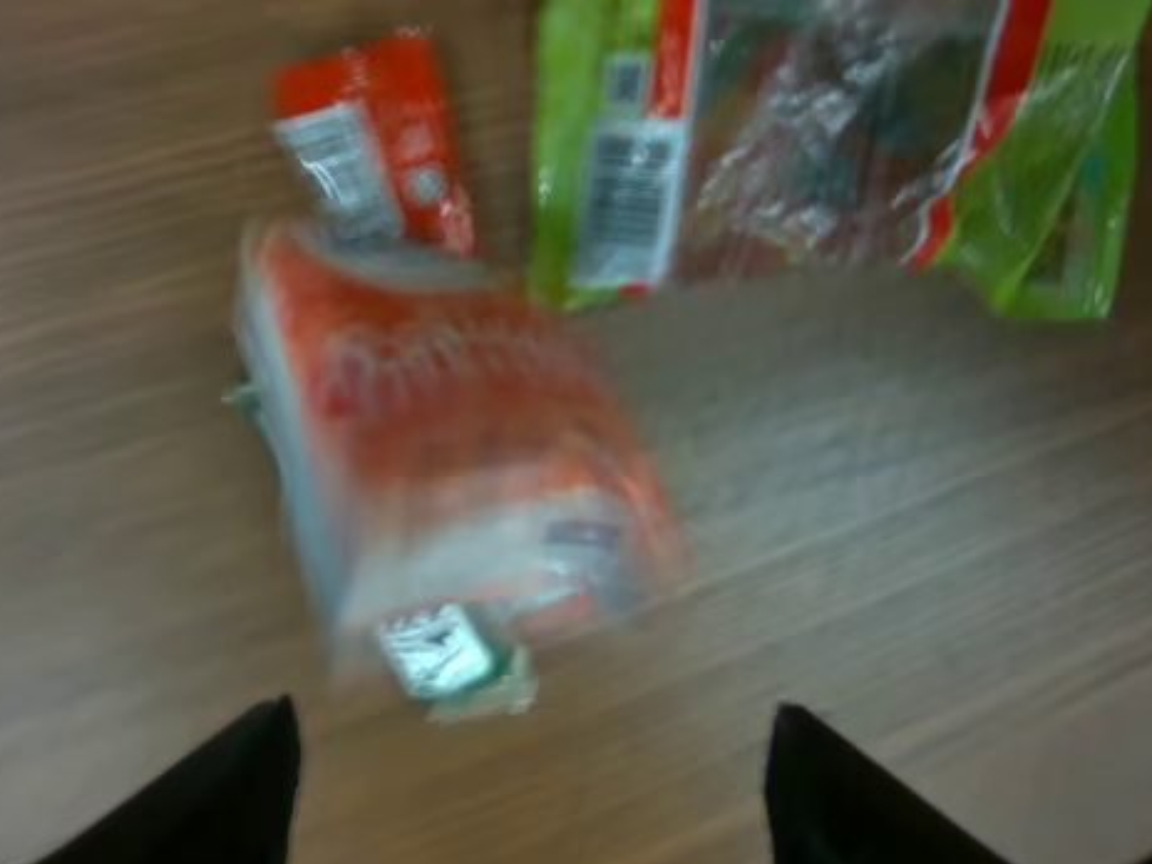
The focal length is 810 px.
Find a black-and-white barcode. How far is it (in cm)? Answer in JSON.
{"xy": [326, 137], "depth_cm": 17.6}
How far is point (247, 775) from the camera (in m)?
0.078
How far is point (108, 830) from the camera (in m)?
0.063
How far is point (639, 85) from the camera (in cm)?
17.4
